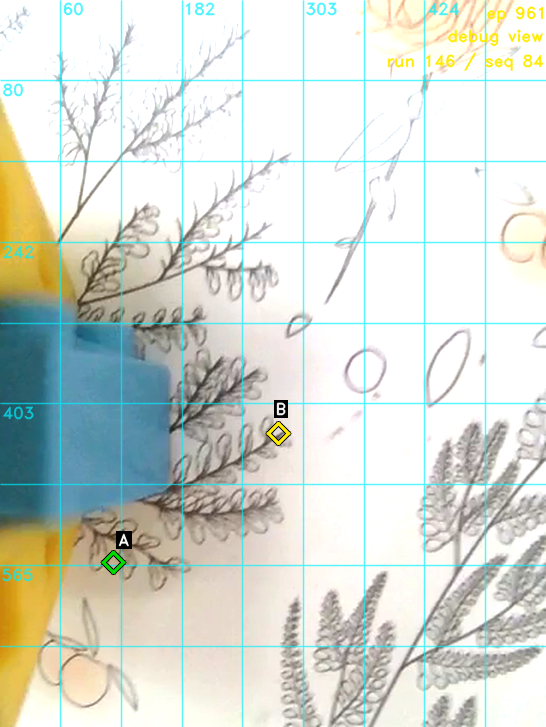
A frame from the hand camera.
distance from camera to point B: 8.6 cm
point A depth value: 9.2 cm
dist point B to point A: 3.5 cm
